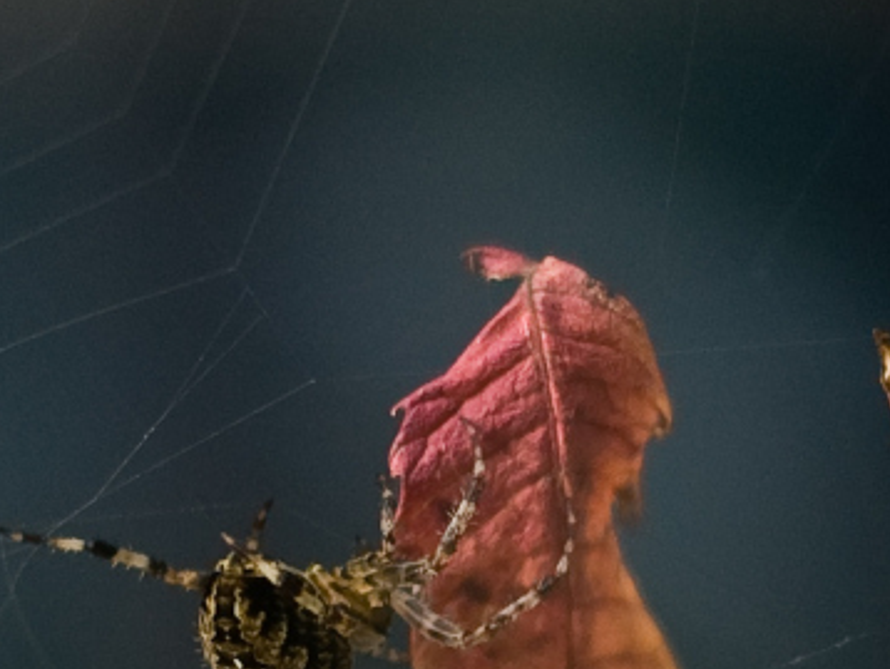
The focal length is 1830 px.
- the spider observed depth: 11.4 cm
